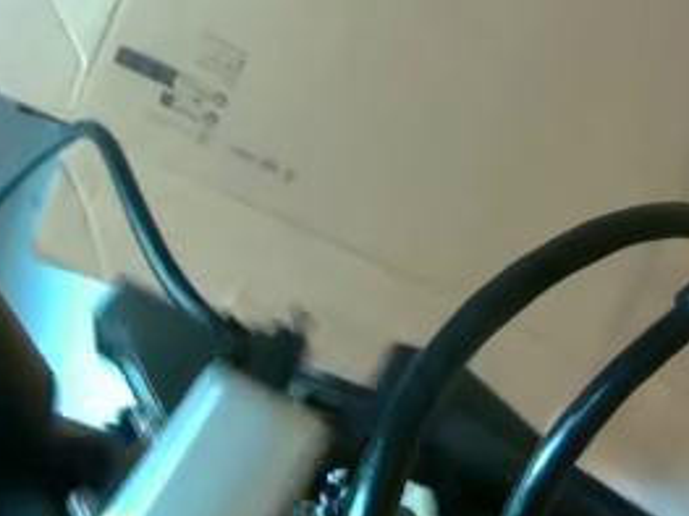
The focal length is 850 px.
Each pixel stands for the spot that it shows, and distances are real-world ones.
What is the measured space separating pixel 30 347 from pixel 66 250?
0.771 meters

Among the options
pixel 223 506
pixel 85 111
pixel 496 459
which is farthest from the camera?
pixel 85 111

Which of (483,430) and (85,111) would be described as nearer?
(483,430)

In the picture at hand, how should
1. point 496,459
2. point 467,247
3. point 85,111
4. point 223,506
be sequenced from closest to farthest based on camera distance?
point 223,506 → point 496,459 → point 85,111 → point 467,247

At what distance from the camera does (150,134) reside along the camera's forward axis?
93.4cm

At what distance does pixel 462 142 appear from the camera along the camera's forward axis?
96.2 centimetres

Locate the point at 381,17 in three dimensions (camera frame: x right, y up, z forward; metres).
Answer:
(0.041, 0.263, 0.918)

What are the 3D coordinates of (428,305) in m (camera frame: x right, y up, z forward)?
(0.101, -0.055, 1.008)

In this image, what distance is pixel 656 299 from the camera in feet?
3.089

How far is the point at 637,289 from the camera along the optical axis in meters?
0.984

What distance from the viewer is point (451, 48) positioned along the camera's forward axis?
93.2 centimetres

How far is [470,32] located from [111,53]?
15.37 inches

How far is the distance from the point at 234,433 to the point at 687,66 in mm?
940

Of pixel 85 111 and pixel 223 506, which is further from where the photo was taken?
pixel 85 111

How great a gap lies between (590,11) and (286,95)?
1.152ft

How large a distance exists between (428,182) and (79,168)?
1.279 feet

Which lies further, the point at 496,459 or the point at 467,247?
the point at 467,247

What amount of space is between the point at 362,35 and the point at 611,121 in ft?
1.001

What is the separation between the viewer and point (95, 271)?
3.208 feet

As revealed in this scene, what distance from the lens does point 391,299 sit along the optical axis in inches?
39.45

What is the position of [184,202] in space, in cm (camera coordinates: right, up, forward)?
(-17.7, 6.2, 95.3)

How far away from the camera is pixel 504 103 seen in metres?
0.954

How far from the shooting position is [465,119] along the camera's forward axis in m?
0.955
